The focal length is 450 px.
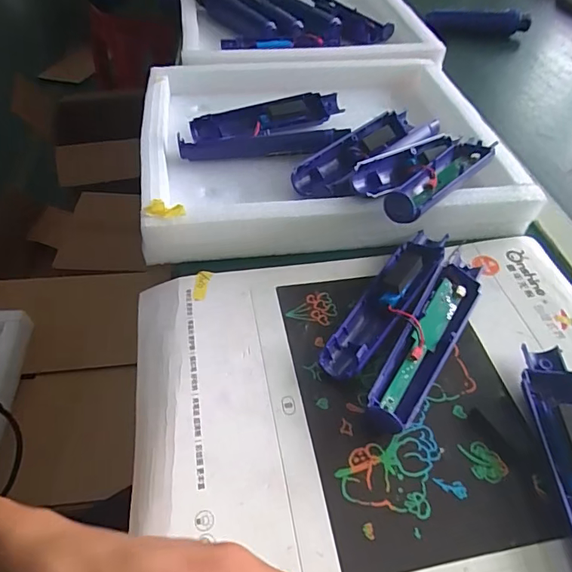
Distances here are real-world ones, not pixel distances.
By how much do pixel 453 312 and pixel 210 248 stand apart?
204 mm

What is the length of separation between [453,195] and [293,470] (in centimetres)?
27.0

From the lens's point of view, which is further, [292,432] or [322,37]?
[322,37]

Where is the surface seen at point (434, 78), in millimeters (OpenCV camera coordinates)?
(191, -268, 582)

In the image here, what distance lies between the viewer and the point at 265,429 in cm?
29.4

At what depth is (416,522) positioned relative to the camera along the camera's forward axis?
262 millimetres

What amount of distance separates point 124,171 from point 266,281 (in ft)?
4.120

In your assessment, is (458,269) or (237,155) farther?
(237,155)

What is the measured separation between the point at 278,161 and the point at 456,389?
0.276m

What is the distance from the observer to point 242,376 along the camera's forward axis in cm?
32.1

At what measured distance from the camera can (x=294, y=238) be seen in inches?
15.39

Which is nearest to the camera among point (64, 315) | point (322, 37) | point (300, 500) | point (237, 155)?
point (300, 500)

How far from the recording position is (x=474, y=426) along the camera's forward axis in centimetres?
30.2

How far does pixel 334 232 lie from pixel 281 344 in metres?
0.115

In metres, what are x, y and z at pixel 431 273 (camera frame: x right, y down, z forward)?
(0.116, -0.010, 0.361)

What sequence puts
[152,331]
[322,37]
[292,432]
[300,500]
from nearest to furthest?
[300,500] < [292,432] < [152,331] < [322,37]

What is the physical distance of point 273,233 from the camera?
1.254 ft

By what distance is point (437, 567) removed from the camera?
246mm

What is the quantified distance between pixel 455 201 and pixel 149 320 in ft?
0.912

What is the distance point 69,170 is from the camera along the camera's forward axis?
1458 mm

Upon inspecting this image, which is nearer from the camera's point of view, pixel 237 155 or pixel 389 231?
pixel 389 231

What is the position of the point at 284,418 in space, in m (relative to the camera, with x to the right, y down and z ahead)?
(-0.001, 0.088, 0.301)

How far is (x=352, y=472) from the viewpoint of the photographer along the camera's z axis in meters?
0.279
